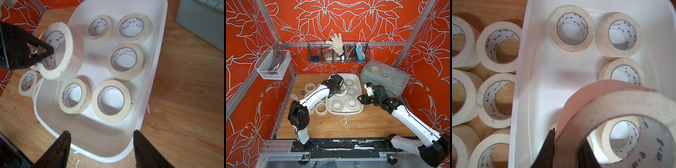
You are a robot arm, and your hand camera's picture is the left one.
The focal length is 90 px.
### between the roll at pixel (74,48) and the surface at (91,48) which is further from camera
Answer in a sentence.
Out of the roll at pixel (74,48) and the surface at (91,48), the one further from the camera is the surface at (91,48).

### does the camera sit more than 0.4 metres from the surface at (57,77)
No.

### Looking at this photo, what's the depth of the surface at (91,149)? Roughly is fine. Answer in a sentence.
The distance between the lens and the surface at (91,149) is 0.21 metres.

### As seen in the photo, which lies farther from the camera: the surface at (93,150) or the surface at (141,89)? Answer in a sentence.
Seen from the camera, of the surface at (93,150) and the surface at (141,89) the further one is the surface at (141,89).

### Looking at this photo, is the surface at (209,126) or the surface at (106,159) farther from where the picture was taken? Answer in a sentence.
Between the surface at (106,159) and the surface at (209,126), the one that lies farther from the camera is the surface at (209,126).

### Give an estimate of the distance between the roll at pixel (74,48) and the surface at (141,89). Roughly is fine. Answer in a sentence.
The estimated distance from the surface at (141,89) to the roll at pixel (74,48) is 0.22 metres.

